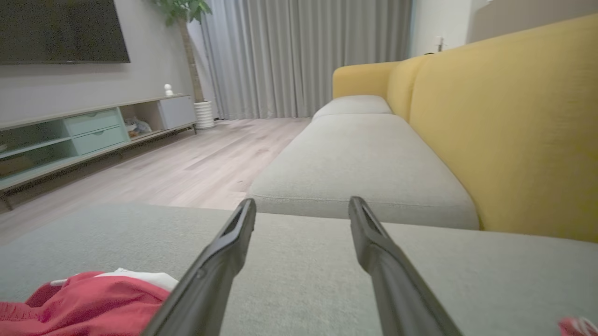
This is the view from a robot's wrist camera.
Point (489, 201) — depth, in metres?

0.483 m

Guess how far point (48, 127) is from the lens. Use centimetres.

162.1 cm

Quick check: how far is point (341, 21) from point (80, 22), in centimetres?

280.2 cm

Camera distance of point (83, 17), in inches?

73.3 in

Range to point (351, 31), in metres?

3.038 m

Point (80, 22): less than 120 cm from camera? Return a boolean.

false

